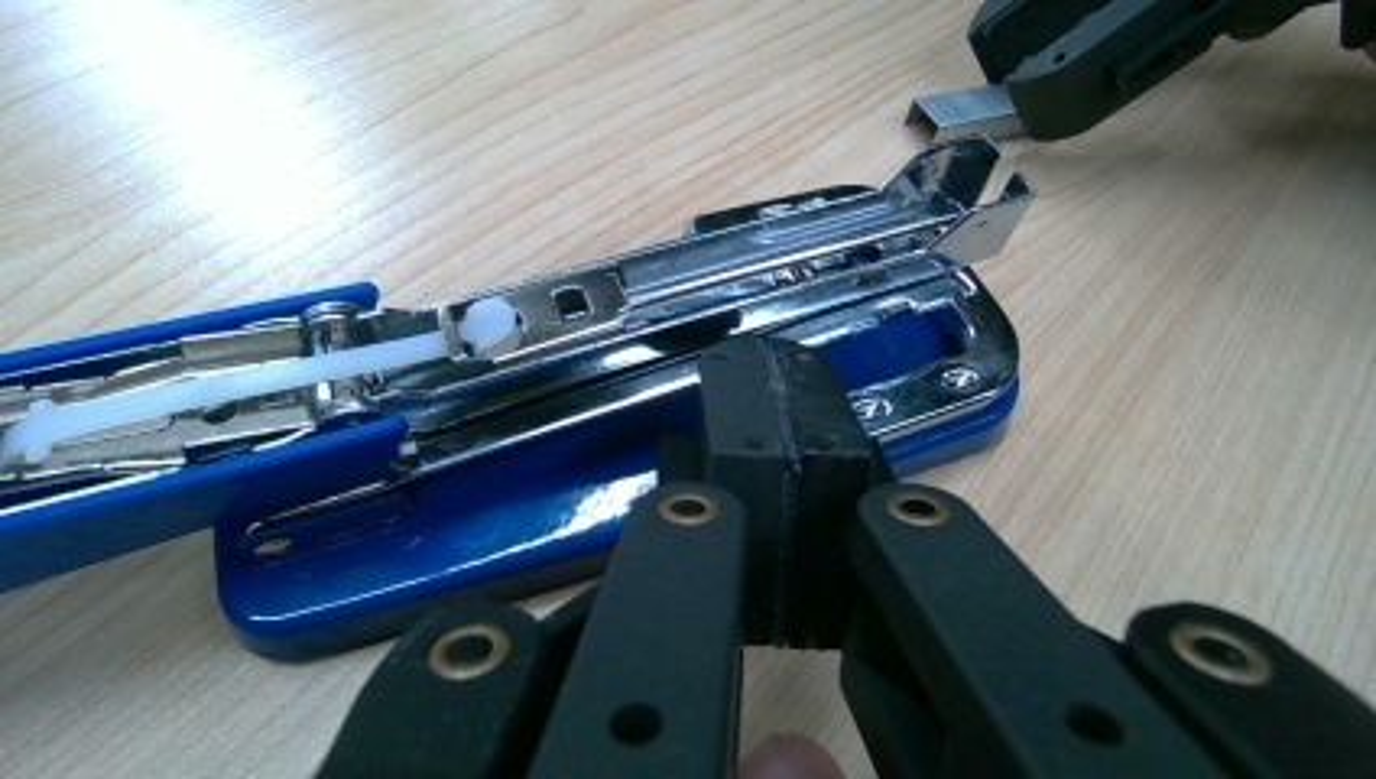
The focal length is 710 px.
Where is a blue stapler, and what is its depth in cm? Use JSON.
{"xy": [322, 436], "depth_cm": 8.5}
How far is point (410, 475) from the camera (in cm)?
9.6
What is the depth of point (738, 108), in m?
0.180
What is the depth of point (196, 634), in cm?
9.9
